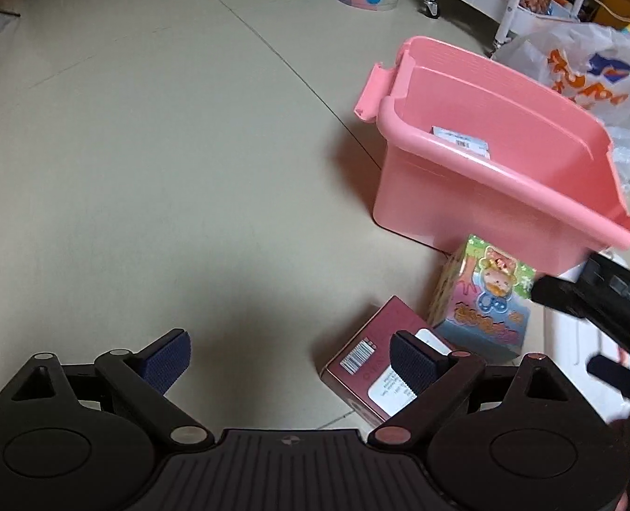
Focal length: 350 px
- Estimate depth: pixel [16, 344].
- around 11.2 in
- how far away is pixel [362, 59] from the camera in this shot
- around 21.9 in
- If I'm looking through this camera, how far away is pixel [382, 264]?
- around 14.5 in
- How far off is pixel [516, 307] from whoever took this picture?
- around 10.6 in
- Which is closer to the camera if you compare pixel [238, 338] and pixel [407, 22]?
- pixel [238, 338]
